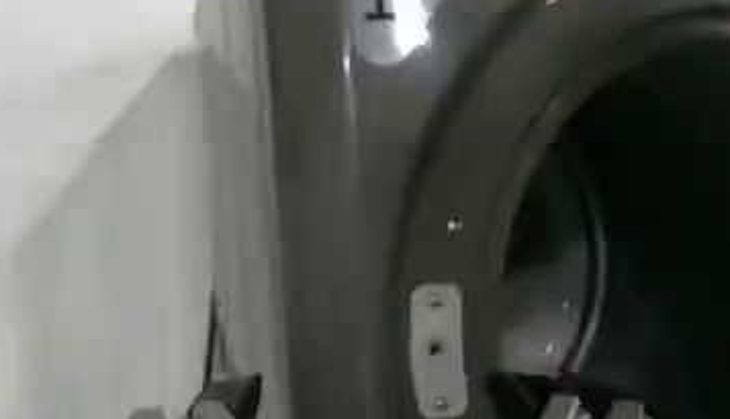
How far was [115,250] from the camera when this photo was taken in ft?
3.665

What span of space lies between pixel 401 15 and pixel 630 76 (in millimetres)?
206

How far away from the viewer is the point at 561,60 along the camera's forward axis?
44.5 cm

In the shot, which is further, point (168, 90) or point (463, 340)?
point (168, 90)

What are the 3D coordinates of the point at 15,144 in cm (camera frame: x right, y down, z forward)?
(-56.8, -10.6, 108.4)

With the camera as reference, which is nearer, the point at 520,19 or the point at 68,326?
the point at 520,19

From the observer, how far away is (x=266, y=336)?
1.415ft

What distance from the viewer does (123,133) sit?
3.741 ft

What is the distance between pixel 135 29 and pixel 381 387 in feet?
3.125

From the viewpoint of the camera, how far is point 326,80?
40.7cm

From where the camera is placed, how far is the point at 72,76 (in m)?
1.119

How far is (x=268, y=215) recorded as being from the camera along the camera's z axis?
1.381ft

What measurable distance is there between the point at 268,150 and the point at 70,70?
2.763 feet

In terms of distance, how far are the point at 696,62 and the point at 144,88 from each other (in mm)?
908

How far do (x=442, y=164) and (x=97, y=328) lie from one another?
866 mm

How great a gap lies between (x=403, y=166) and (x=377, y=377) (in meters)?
0.127

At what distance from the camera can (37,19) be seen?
1.108m

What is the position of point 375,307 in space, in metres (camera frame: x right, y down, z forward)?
(0.006, 0.059, 0.404)

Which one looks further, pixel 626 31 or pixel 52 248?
pixel 52 248

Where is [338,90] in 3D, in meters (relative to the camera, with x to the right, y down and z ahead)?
(-0.016, -0.070, 0.404)

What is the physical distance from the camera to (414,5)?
16.27 inches
